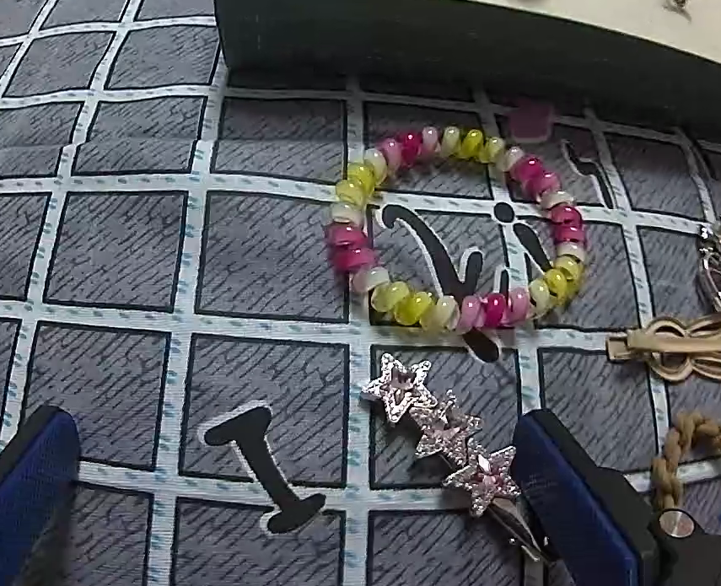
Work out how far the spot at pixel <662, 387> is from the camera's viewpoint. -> 129 mm
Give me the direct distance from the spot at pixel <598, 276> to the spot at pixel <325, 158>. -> 86 mm
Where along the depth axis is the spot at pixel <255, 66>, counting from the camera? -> 154 mm
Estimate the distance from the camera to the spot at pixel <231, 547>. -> 103 mm
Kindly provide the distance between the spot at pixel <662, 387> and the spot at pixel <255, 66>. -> 158 mm
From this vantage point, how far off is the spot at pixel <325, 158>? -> 145 mm
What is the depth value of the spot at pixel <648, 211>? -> 151 mm
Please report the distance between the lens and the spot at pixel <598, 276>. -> 140 mm
